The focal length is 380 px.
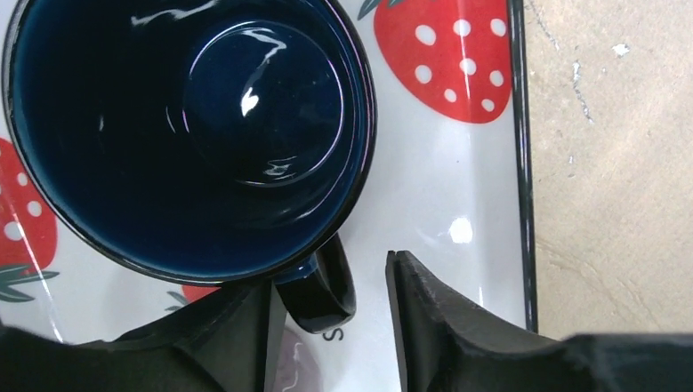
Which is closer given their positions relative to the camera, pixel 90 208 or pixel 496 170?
pixel 90 208

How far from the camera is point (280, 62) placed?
15.1 centimetres

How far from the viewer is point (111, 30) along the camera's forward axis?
116 mm

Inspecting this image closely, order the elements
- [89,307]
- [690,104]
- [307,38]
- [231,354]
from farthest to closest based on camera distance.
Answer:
[89,307] → [690,104] → [307,38] → [231,354]

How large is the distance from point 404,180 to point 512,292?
8.2 cm

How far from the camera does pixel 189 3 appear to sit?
131 millimetres

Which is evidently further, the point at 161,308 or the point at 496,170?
the point at 161,308

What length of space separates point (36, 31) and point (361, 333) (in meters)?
0.179

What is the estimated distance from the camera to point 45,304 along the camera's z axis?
0.200 meters

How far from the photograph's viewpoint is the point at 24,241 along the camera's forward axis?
19.2cm

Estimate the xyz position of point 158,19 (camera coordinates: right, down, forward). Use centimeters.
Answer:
(-6.3, -5.9, 12.9)

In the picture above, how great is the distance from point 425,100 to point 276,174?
2.94 inches

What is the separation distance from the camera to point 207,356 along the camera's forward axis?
7.0cm

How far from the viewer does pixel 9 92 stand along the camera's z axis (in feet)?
0.315

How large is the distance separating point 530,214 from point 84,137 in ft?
0.590

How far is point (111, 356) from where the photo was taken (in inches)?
1.74

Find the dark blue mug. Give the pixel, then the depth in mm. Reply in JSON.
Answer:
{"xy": [182, 113], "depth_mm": 151}

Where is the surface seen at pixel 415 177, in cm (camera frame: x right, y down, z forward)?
(3.3, -0.9, 18.2)

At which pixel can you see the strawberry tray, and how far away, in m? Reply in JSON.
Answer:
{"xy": [475, 200], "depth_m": 0.183}
